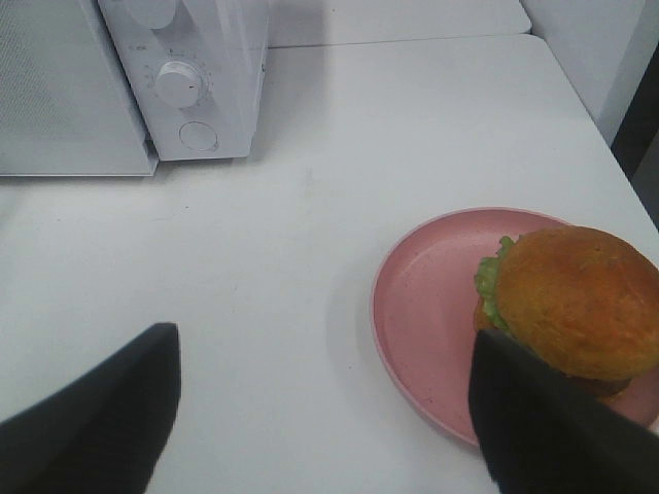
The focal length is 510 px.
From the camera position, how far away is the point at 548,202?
469mm

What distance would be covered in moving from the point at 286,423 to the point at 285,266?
5.30 inches

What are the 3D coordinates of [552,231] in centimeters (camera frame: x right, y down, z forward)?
(14.4, 0.2, 33.5)

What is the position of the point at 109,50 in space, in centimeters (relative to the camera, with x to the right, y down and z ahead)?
(-18.0, -14.5, 42.6)

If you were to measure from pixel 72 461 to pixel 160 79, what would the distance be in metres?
0.403

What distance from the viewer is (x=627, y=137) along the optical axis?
564mm

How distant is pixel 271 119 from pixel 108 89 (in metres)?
0.178

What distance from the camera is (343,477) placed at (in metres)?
0.329

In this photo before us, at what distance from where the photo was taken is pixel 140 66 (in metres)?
0.433

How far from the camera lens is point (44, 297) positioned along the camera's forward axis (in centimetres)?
44.0

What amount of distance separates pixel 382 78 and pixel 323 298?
30.9cm

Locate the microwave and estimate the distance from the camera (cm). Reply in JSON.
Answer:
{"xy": [195, 73], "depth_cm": 43.8}

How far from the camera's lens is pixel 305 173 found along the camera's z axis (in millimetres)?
515

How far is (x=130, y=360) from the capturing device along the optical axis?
10.0 cm

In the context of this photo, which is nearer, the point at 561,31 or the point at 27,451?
the point at 27,451

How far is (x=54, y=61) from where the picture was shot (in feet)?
1.398

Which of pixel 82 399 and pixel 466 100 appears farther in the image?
pixel 466 100

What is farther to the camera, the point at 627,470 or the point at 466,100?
the point at 466,100
